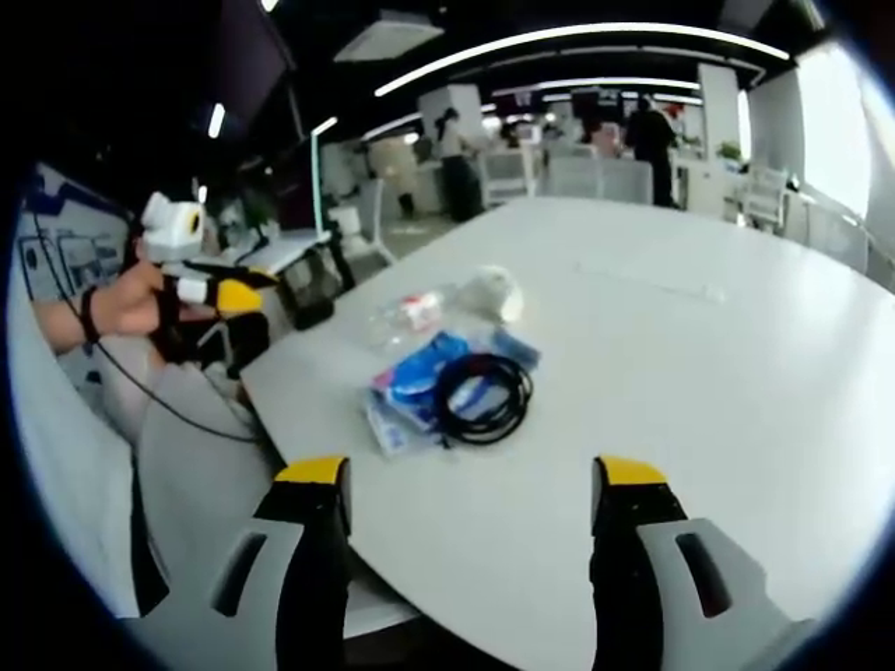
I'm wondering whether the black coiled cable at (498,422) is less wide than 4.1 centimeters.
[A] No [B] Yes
A
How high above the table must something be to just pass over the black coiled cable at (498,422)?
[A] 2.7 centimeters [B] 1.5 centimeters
A
